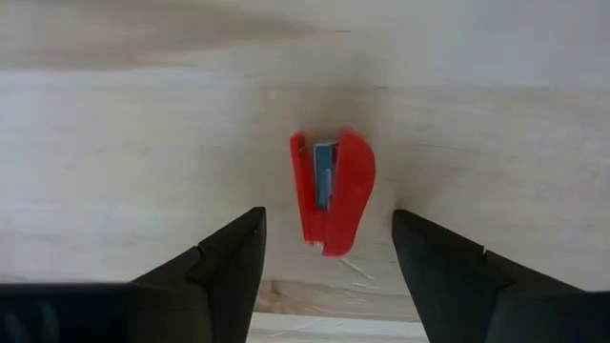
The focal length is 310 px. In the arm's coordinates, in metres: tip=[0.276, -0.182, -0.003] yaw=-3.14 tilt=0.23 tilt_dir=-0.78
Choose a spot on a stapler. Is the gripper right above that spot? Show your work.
Stapler: pixel (331, 193)
Where the gripper would land: (335, 228)
Gap right in the image: about -0.001 m
Gap up in the image: about 0.016 m
Image right, in the arm's axes = (cos(yaw), sin(yaw)) = (cos(-3.14), sin(-3.14)) = (-1.000, -0.002)
Image up, in the arm's axes = (-sin(yaw), cos(yaw)) = (0.002, -1.000)
Move = gap right * image right + gap up * image up = -0.001 * (-1.000, -0.002) + 0.016 * (0.002, -1.000) = (0.001, -0.016) m
New position = tip + move = (0.276, -0.182) + (0.001, -0.016) = (0.277, -0.198) m
Length of the move = sqrt(0.001^2 + (-0.016)^2) = 0.016 m
Lined up (within 0.02 m)? 0.016 < 0.02, so yes
